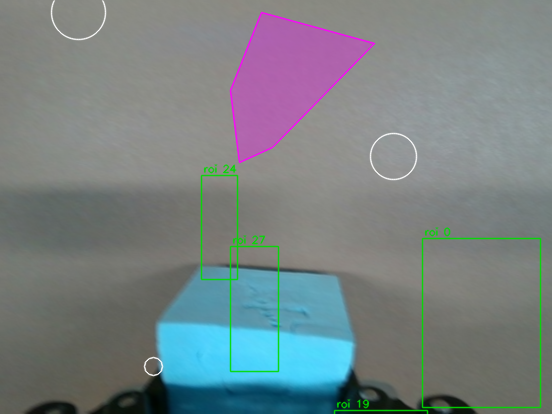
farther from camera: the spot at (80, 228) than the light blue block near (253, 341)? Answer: Yes.
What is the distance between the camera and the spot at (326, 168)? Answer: Around 17.6 centimetres.
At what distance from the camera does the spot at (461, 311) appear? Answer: Around 17.9 centimetres.
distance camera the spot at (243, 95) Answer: Around 17.4 centimetres.
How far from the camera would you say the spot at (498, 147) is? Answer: Around 17.1 centimetres.
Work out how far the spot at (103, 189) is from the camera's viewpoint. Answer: Around 18.1 centimetres.
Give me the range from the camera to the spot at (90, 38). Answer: Around 17.5 centimetres.
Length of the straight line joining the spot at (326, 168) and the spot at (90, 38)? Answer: Around 12.2 centimetres.
